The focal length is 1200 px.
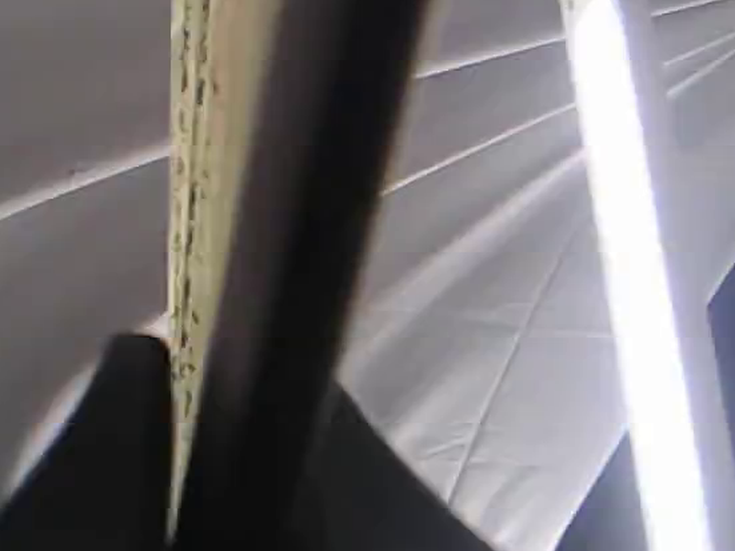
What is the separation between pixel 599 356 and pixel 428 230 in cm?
41.0

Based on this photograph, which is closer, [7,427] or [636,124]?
[636,124]

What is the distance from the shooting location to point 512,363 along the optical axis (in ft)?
6.439

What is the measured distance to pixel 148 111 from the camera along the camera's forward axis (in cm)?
150.8

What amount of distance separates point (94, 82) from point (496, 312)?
2.377 ft

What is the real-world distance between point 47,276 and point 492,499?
0.959 meters

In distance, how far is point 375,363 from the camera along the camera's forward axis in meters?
1.931

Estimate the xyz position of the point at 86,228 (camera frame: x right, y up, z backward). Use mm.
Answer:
(-383, 60, -1618)

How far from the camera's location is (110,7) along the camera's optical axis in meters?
1.408

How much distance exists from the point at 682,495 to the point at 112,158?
1.318m

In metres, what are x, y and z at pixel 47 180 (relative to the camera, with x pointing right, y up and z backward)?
(-0.422, 0.122, -1.553)

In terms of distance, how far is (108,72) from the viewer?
1.463 m

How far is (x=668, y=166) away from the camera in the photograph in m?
0.330

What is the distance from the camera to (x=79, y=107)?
1.490 meters

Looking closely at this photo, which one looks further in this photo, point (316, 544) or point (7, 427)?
point (7, 427)

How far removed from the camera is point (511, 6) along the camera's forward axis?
145.9 cm

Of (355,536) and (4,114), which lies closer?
(355,536)

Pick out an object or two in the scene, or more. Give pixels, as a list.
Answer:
- guard (308,159)
